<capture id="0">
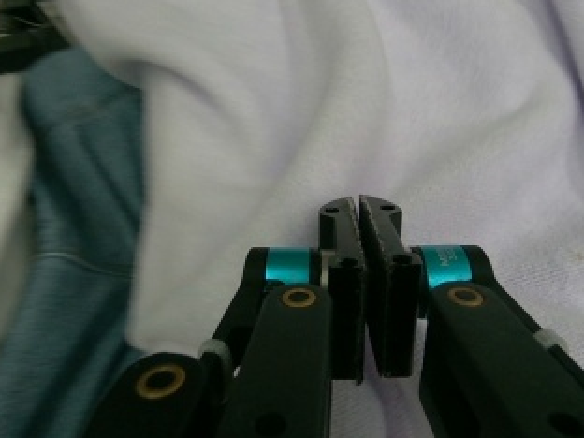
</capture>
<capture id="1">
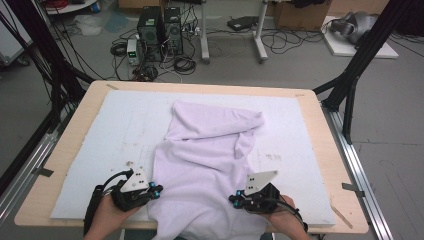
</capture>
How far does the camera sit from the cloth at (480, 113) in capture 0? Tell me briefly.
Roughly 0.162 m.
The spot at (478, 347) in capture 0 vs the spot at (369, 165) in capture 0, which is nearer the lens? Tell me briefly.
The spot at (478, 347) in capture 0 is closest.
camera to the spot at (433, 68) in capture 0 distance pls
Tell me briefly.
About 0.171 m from the camera.
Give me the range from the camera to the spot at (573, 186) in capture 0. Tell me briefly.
Close to 0.146 m.
